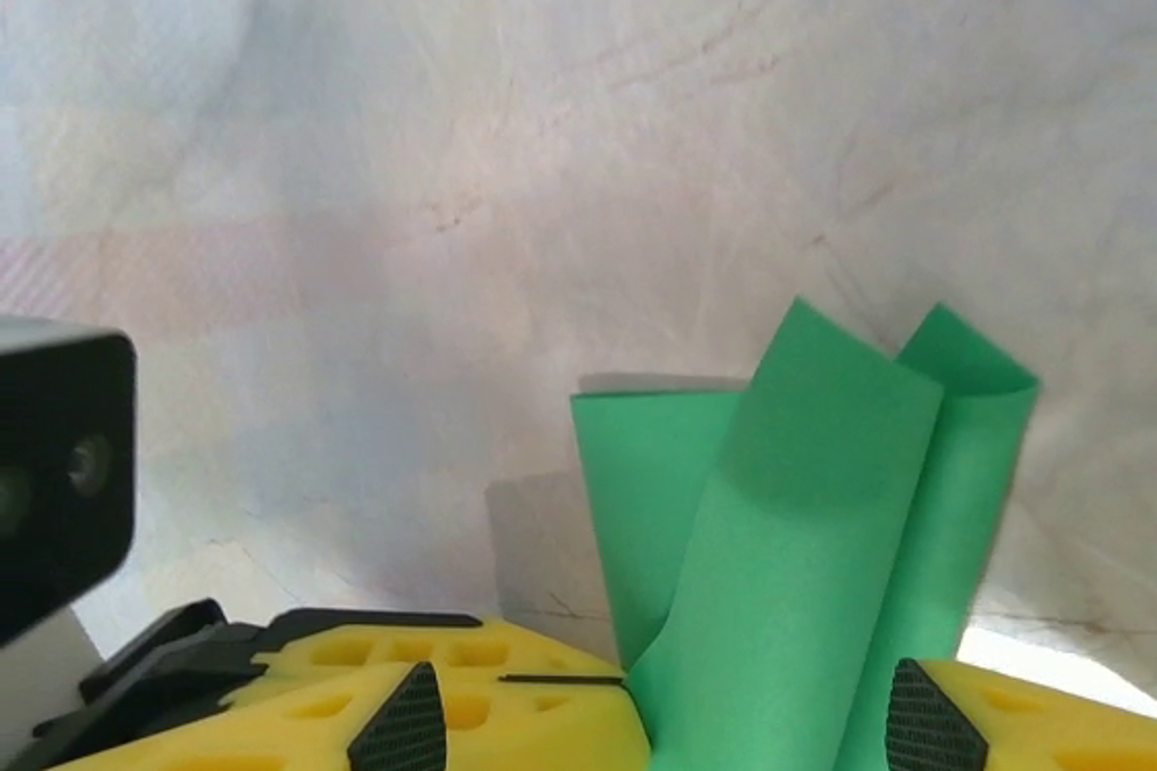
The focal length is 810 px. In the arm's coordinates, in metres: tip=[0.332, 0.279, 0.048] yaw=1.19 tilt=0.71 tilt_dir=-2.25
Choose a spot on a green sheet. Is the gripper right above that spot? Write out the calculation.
Green sheet: pixel (796, 526)
Going straight down, the gripper lands at: (778, 613)
Offset right in the picture ≈ 0.002 m
Offset up in the picture ≈ 0.014 m
Picture right, in the arm's axes = (cos(yaw), sin(yaw)) = (cos(1.19), sin(1.19)) = (0.372, 0.928)
Picture up, in the arm's axes = (-sin(yaw), cos(yaw)) = (-0.928, 0.372)
Move = offset right × picture right + offset up × picture up = 0.002 × (0.372, 0.928) + 0.014 × (-0.928, 0.372) = (-0.012, 0.007) m
New position = tip + move = (0.332, 0.279) + (-0.012, 0.007) = (0.320, 0.286) m
Distance to move = √((-0.012)² + 0.007²) = 0.014 m
Lined up (within 0.02 m)? 0.014 < 0.02, so yes
